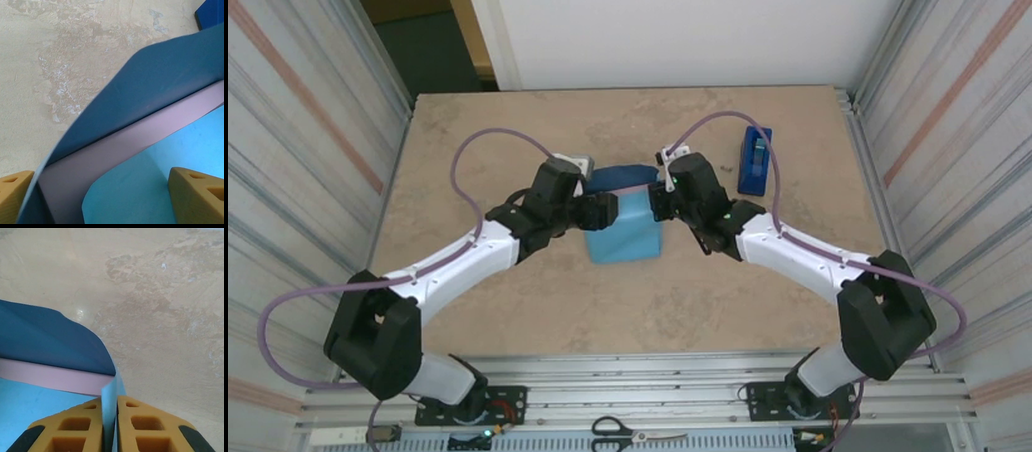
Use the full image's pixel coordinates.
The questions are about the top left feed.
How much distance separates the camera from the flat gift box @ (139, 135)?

It's 10.4 cm away.

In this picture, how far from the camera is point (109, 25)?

I'd estimate 32.3 cm.

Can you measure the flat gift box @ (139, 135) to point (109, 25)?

About 27.6 cm, straight-line.

